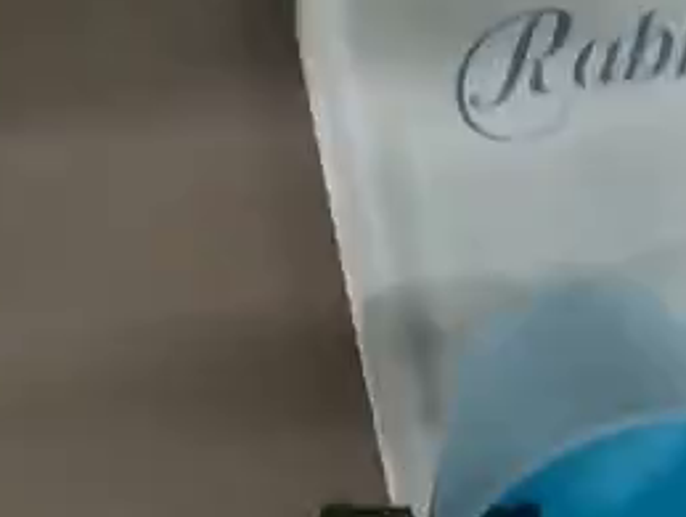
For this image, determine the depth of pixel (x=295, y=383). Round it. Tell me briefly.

The z-distance from the camera to pixel (x=295, y=383) is 25 centimetres.

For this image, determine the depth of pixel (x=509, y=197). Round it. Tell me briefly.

The z-distance from the camera to pixel (x=509, y=197) is 23 centimetres.

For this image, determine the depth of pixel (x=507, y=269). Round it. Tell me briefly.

The z-distance from the camera to pixel (x=507, y=269) is 23 centimetres.

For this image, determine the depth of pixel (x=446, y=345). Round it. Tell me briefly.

The z-distance from the camera to pixel (x=446, y=345) is 24 centimetres.

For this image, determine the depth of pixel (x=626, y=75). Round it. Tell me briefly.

The z-distance from the camera to pixel (x=626, y=75) is 21 centimetres.

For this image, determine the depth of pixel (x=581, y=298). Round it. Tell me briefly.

The z-distance from the camera to pixel (x=581, y=298) is 23 centimetres.

